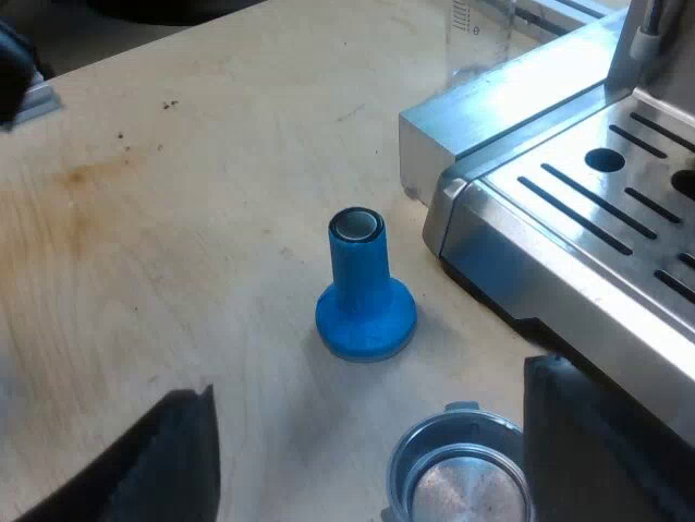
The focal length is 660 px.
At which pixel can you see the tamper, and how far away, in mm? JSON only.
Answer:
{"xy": [364, 288], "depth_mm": 302}

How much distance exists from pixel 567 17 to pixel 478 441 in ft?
1.148

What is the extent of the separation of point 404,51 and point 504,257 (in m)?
0.273

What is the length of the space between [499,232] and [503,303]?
0.035 meters

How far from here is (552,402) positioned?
0.102m

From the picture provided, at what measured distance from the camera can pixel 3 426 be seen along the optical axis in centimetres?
31.7

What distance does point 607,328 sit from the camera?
268 millimetres

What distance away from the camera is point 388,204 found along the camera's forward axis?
40.2cm

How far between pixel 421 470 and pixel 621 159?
179mm

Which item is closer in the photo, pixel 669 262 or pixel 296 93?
pixel 669 262

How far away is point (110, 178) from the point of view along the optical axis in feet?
1.457

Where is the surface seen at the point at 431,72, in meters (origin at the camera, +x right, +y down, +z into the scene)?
(0.063, -0.141, 0.499)

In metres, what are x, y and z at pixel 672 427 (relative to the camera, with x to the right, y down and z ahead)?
(0.126, 0.065, 0.258)

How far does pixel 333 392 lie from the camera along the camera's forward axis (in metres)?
0.313

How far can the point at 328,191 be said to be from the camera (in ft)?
1.365

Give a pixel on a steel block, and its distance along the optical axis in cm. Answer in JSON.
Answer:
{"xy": [489, 119], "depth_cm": 36.5}

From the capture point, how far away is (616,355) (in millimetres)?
269

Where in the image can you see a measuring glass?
(478, 32)

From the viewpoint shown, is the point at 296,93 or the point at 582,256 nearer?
the point at 582,256

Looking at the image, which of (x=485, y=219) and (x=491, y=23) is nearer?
(x=485, y=219)
